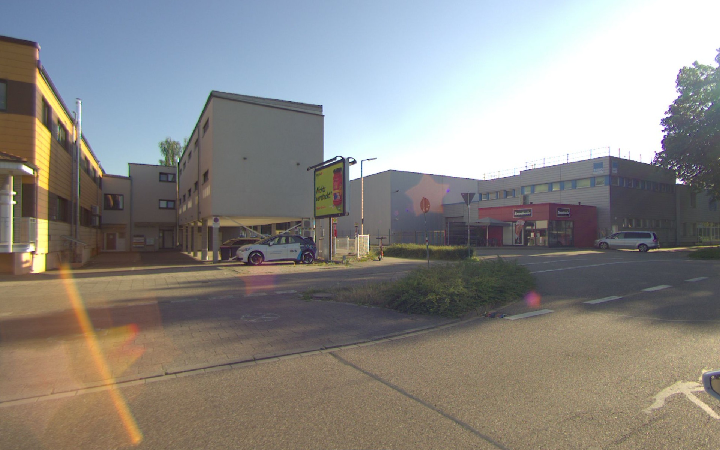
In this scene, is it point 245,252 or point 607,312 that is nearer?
point 607,312

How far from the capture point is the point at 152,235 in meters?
41.7

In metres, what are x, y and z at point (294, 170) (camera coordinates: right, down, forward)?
(-4.44, -3.63, 24.25)

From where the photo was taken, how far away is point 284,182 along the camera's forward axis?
2389 centimetres

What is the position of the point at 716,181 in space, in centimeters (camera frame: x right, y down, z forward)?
(3041, -381, 3177)

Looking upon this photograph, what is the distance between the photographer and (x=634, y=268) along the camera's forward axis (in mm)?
14181

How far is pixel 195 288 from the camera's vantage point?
30.4 feet

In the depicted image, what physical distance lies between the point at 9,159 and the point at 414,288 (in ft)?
49.8

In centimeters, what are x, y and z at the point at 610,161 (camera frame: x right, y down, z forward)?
(2467, -638, 3672)

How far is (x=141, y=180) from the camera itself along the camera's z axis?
41281 mm

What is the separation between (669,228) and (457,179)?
28.5 meters

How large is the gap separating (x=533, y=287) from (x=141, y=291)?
10226mm

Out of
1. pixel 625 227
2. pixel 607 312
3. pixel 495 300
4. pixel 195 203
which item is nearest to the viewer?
pixel 607 312

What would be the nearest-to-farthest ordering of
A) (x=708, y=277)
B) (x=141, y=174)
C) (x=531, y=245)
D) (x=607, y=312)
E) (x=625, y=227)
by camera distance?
(x=607, y=312), (x=708, y=277), (x=531, y=245), (x=625, y=227), (x=141, y=174)

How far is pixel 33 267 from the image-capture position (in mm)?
14160

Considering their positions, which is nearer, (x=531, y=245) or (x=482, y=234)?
(x=531, y=245)

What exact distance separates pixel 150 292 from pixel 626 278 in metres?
13.7

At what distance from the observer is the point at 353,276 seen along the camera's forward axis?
38.5ft

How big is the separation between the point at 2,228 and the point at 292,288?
13.2 meters

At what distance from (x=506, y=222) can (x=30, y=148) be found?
114 feet

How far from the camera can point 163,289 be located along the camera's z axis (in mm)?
9093

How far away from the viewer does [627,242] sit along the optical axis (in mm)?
31970

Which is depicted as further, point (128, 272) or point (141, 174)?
point (141, 174)
